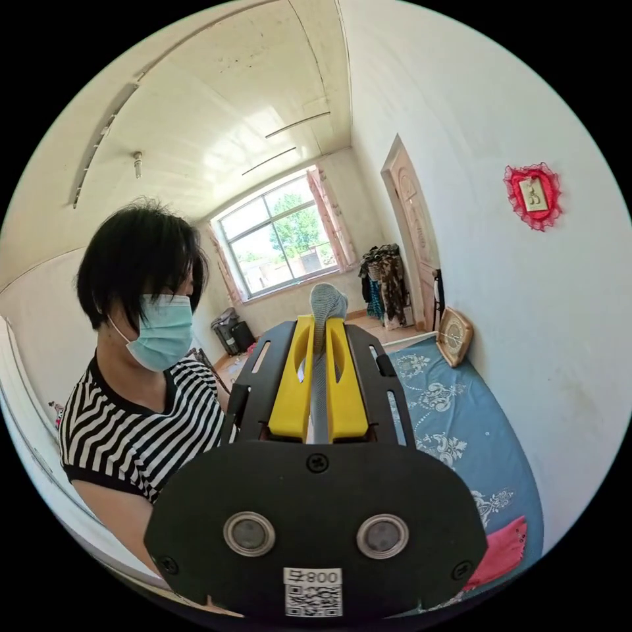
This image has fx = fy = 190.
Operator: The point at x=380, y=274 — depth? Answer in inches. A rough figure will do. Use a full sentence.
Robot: The distance between the lens and the point at x=380, y=274 is 107 inches.
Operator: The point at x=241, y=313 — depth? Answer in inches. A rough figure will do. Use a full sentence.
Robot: The distance between the lens and the point at x=241, y=313 is 184 inches.
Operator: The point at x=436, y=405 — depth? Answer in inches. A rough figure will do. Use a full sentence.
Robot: The distance between the lens and the point at x=436, y=405 is 41 inches.
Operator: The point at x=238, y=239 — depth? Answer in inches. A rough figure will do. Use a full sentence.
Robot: The distance between the lens and the point at x=238, y=239 is 161 inches.
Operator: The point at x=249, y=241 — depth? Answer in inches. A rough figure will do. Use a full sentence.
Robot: The distance between the lens and the point at x=249, y=241 is 160 inches.
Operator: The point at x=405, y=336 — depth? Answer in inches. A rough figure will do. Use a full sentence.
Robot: The distance between the lens and the point at x=405, y=336 is 108 inches.
